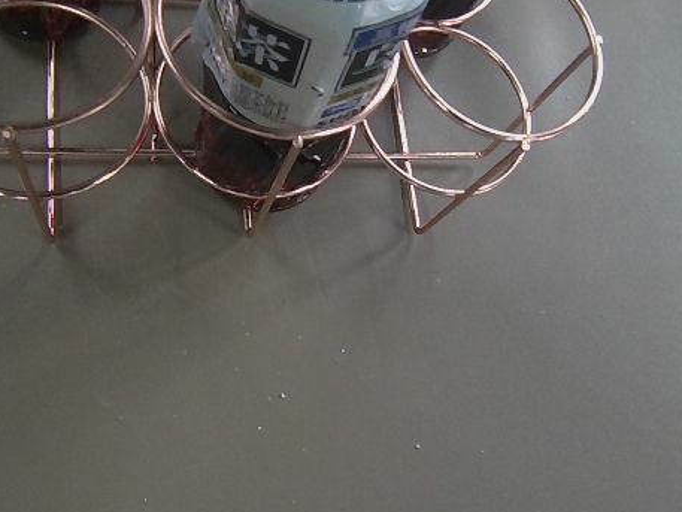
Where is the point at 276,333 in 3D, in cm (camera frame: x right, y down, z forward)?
(-3.1, 3.7, 33.3)

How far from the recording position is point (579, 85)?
424mm

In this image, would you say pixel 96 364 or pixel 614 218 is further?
pixel 614 218

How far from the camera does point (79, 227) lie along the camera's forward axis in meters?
0.322

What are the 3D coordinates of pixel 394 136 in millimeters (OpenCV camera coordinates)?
(29, -65, 378)

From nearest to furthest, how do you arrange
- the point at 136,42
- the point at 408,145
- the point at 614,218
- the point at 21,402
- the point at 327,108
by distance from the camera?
the point at 327,108 < the point at 21,402 < the point at 136,42 < the point at 408,145 < the point at 614,218

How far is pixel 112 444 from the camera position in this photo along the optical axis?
300 mm

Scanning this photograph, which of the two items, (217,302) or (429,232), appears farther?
(429,232)

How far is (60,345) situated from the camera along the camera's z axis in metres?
0.305

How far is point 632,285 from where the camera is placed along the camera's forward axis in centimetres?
39.5

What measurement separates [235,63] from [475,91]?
221 millimetres

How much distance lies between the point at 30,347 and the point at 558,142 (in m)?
0.303

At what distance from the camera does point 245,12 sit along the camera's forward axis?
189mm

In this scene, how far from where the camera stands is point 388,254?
35.9cm

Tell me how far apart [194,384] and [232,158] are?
0.339ft

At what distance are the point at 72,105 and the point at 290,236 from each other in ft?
0.400

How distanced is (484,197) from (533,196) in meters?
0.032

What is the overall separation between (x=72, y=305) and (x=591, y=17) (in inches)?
14.01

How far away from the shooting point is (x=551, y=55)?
42.4 cm

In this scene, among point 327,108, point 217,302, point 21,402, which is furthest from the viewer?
point 217,302

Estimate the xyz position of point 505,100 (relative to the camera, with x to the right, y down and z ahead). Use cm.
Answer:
(9.6, -9.1, 40.5)

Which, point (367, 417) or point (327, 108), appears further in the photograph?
point (367, 417)

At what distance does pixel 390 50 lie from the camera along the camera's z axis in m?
0.204
